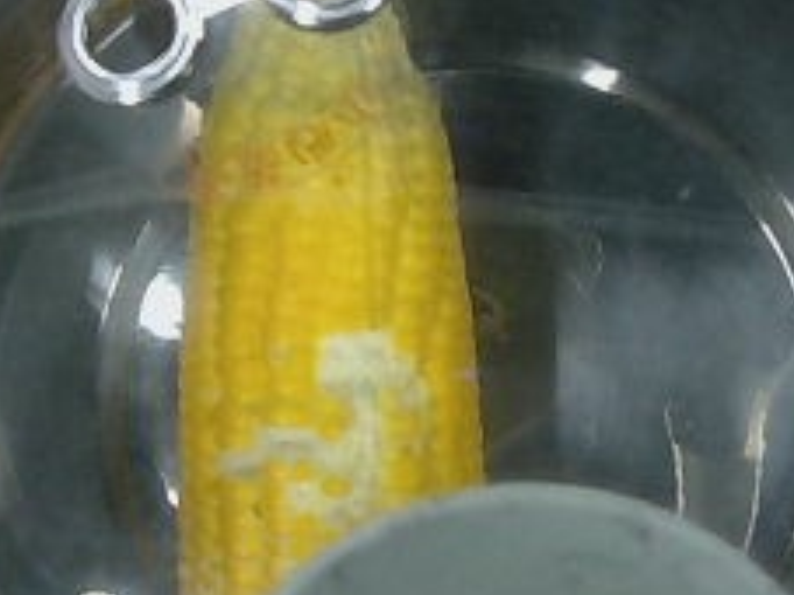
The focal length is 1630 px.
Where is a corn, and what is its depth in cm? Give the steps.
Pixel: (327, 306)
Endpoints: (183, 355), (473, 355)
Size in pixels = 473 - 183 = 290 px
Actual size: about 4.4 cm
Depth = focal length * actual size / size in pixels = 1630 * 4.4 / 290 = 24.7 cm
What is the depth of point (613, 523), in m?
0.160
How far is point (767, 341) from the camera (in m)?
0.274
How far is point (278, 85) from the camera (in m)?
0.235
